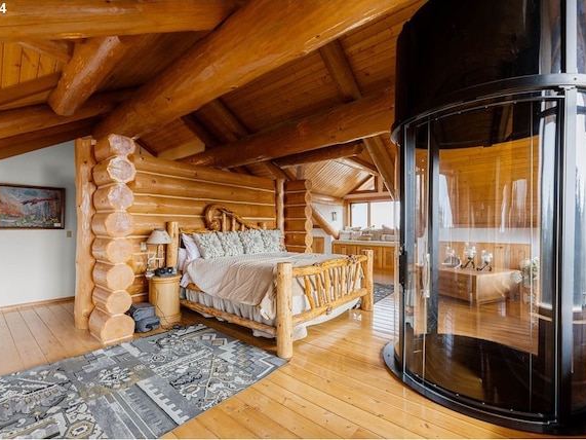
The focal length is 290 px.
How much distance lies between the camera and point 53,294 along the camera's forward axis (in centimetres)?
490

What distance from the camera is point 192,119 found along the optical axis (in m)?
5.85

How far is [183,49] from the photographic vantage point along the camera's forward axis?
3.27 meters

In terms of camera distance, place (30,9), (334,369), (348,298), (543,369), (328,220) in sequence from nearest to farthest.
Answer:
(30,9), (543,369), (334,369), (348,298), (328,220)

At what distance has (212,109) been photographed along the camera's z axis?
17.5ft

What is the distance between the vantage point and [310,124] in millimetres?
4267

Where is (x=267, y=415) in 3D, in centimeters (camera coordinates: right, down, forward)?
(-17, 132, 198)

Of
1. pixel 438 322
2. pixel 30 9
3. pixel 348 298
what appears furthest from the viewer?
pixel 348 298

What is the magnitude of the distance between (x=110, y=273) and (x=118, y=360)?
966 millimetres

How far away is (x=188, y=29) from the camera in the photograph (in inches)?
87.6

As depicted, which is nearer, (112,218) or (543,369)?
(543,369)

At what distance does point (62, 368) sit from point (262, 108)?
14.4 feet

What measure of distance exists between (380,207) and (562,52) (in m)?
8.08

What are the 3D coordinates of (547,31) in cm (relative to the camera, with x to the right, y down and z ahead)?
(147, -109, 173)

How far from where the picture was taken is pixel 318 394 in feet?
7.33

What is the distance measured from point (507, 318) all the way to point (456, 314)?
468 millimetres

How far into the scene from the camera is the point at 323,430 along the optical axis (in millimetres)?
1844

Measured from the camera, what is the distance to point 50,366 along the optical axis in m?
2.61

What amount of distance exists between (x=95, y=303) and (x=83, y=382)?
1472mm

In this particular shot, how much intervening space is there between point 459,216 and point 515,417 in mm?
1863

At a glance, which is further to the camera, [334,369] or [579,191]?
[334,369]

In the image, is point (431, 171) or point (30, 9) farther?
point (431, 171)

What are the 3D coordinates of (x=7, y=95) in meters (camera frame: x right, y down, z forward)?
(-2.84, -1.24, 2.87)
